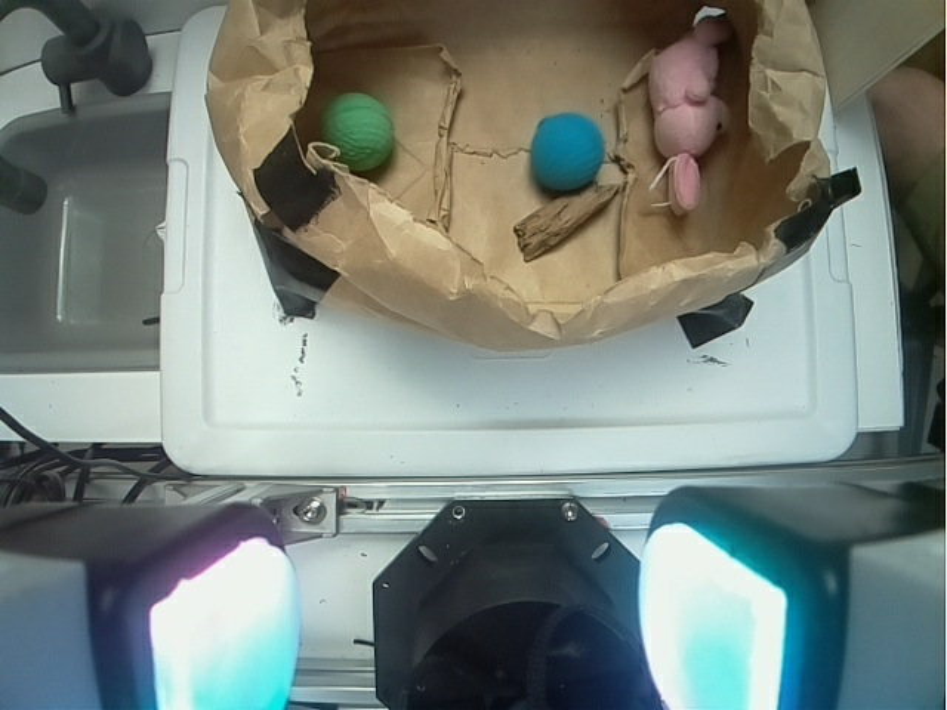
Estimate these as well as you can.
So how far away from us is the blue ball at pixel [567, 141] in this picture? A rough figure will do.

I'd estimate 25 cm.

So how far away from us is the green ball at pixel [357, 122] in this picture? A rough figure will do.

I'd estimate 26 cm.

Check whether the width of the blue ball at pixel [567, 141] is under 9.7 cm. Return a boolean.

True

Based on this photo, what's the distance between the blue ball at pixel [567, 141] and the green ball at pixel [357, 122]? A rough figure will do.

They're about 11 cm apart.

